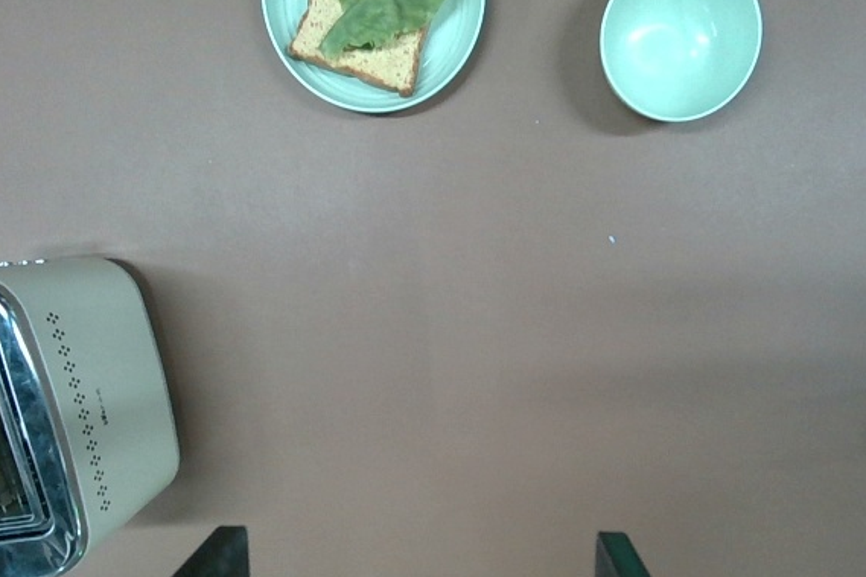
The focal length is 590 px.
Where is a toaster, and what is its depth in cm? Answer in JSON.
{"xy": [70, 420], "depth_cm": 45.7}
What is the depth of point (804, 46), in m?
0.542
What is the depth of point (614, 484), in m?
0.624
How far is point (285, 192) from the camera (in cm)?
57.1
